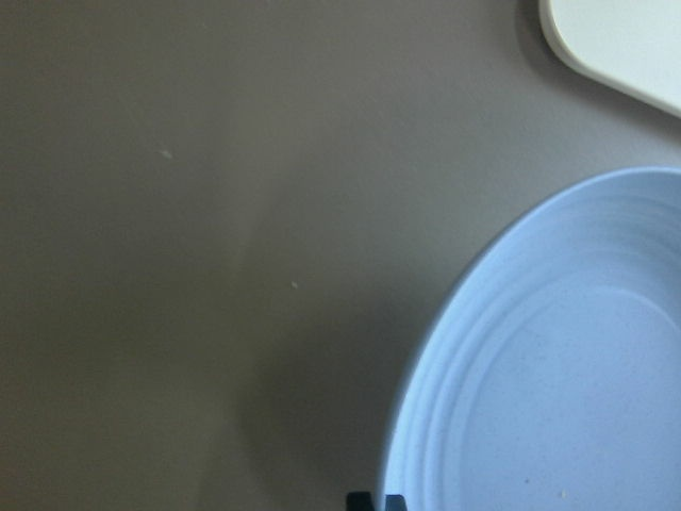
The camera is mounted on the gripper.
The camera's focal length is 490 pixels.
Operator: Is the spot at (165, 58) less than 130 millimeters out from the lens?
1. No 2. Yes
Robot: 1
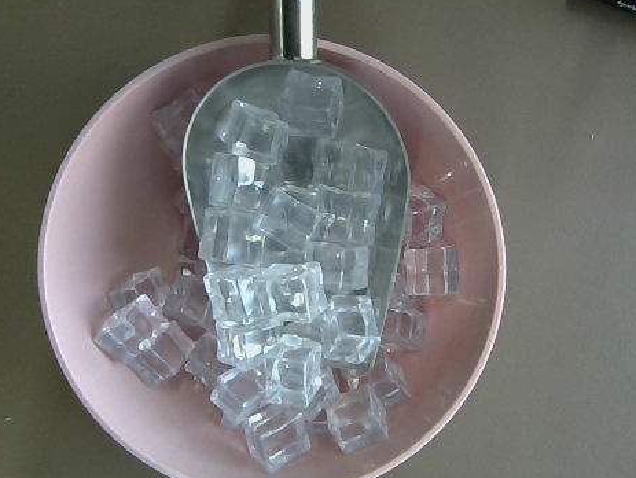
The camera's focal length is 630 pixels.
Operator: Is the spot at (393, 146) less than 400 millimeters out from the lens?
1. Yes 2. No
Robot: 1
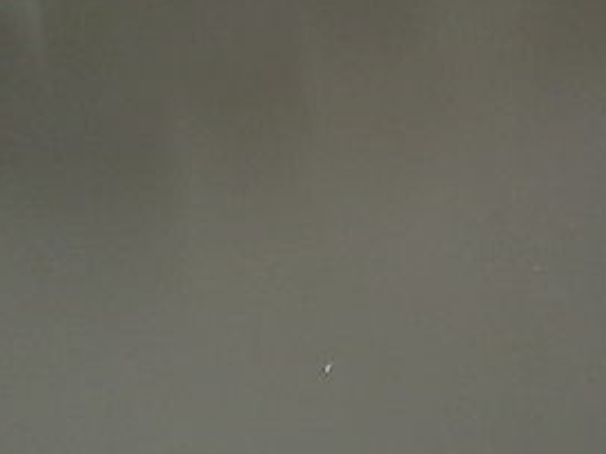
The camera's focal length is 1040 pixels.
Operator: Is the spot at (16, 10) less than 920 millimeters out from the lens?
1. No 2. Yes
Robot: 2
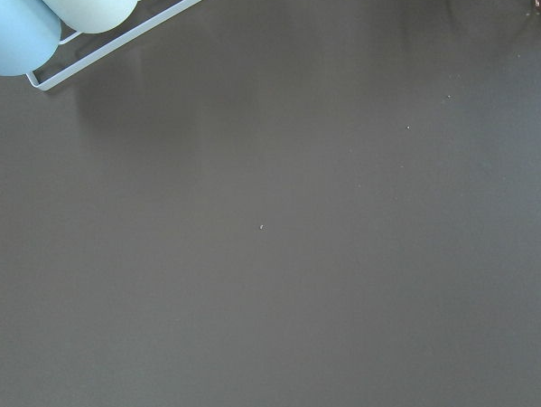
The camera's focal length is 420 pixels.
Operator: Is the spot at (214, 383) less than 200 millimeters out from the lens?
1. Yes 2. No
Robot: 2
